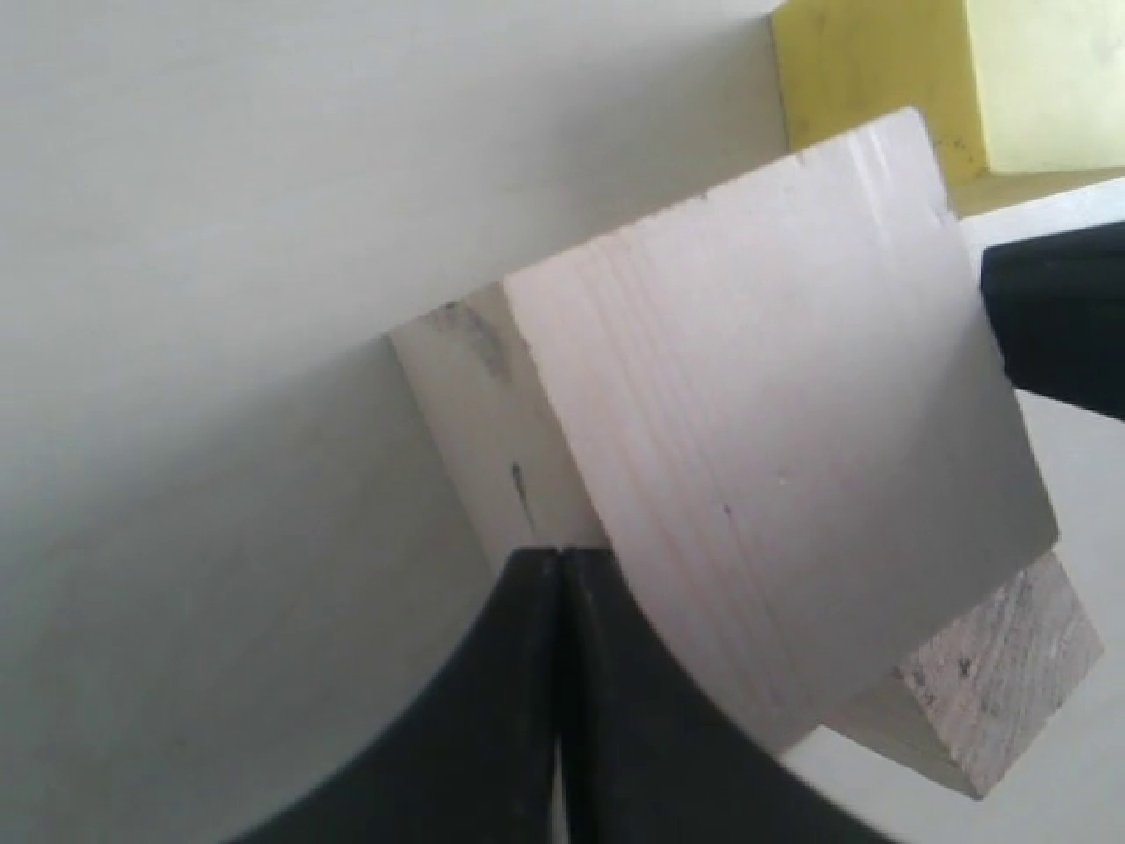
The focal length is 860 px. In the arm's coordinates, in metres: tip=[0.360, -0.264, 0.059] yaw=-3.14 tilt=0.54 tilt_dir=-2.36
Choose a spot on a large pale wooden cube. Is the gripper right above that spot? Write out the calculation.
Large pale wooden cube: at (774, 424)
Where the gripper would land: (428, 531)
Offset right in the picture: about 0.032 m
Offset up in the picture: about 0.026 m
Picture right, in the arm's axes = (cos(yaw), sin(yaw)) = (cos(-3.14), sin(-3.14)) = (-1.000, -0.002)
Picture up, in the arm's axes = (-sin(yaw), cos(yaw)) = (0.002, -1.000)
Move = offset right * picture right + offset up * picture up = 0.032 * (-1.000, -0.002) + 0.026 * (0.002, -1.000) = (-0.032, -0.026) m
Target = tip + move = (0.360, -0.264) + (-0.032, -0.026) = (0.328, -0.290) m
Distance to move = sqrt((-0.032)^2 + (-0.026)^2) = 0.041 m
Lined up (within 0.02 m)? 0.041 >= 0.02, so no
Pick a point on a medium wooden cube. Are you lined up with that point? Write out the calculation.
Medium wooden cube: at (987, 686)
Where the gripper would land: (428, 531)
Offset right in the picture: about 0.105 m
Offset up in the picture: about -0.030 m
Picture right, in the arm's axes = (cos(yaw), sin(yaw)) = (cos(-3.14), sin(-3.14)) = (-1.000, -0.002)
Picture up, in the arm's axes = (-sin(yaw), cos(yaw)) = (0.002, -1.000)
Move = offset right * picture right + offset up * picture up = 0.105 * (-1.000, -0.002) + (-0.030) * (0.002, -1.000) = (-0.105, 0.030) m
Target = tip + move = (0.360, -0.264) + (-0.105, 0.030) = (0.255, -0.234) m
Distance to move = sqrt((-0.105)^2 + 0.030^2) = 0.109 m
Lined up (within 0.02 m)? 0.109 >= 0.02, so no
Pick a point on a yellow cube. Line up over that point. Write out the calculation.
Yellow cube: at (943, 81)
Where the gripper would land: (428, 531)
Offset right in the picture: about 0.096 m
Offset up in the picture: about 0.097 m
Picture right, in the arm's axes = (cos(yaw), sin(yaw)) = (cos(-3.14), sin(-3.14)) = (-1.000, -0.002)
Picture up, in the arm's axes = (-sin(yaw), cos(yaw)) = (0.002, -1.000)
Move = offset right * picture right + offset up * picture up = 0.096 * (-1.000, -0.002) + 0.097 * (0.002, -1.000) = (-0.096, -0.097) m
Target = tip + move = (0.360, -0.264) + (-0.096, -0.097) = (0.264, -0.361) m
Distance to move = sqrt((-0.096)^2 + (-0.097)^2) = 0.136 m
Lined up before moving (within 0.02 m)? 0.136 >= 0.02, so no
